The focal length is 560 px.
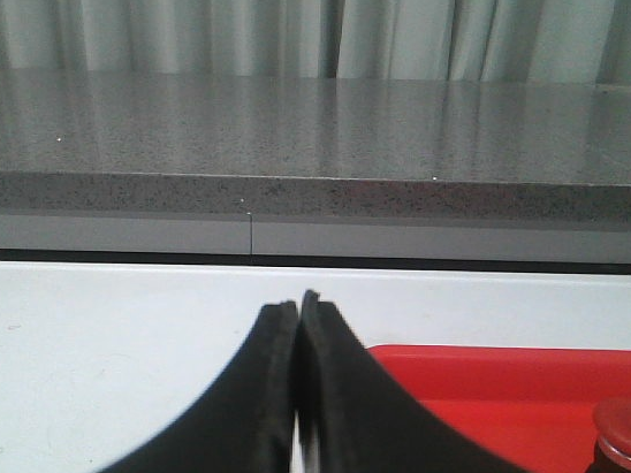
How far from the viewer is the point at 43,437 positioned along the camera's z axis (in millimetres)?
357

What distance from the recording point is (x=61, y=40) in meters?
1.12

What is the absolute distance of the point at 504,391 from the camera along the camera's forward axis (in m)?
0.40

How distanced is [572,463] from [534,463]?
0.02m

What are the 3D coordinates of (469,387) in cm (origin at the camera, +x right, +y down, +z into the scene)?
(10.5, 10.3, 39.8)

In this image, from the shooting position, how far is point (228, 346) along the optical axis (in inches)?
17.75

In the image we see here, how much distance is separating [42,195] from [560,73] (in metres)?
1.02

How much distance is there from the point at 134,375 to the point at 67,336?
0.266 feet

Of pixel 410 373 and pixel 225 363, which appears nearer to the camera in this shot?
pixel 410 373

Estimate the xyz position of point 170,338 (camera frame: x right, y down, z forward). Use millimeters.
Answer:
(-116, 82, 456)

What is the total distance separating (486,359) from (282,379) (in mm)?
335

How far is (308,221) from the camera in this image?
1.839 ft

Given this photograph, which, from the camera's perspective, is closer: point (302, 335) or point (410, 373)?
point (302, 335)

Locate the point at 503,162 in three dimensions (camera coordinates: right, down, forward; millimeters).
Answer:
(196, -77, 595)

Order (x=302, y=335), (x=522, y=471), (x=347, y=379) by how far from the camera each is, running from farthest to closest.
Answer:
(x=302, y=335) > (x=347, y=379) > (x=522, y=471)

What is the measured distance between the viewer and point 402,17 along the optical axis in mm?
1083

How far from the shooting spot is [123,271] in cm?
55.4

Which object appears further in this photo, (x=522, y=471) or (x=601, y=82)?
(x=601, y=82)

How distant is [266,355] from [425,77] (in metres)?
1.10

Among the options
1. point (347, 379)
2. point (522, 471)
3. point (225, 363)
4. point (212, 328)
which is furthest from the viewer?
point (212, 328)

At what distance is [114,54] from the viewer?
3.645 feet

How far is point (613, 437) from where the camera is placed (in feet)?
0.87

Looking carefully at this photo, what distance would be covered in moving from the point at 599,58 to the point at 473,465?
1246 millimetres
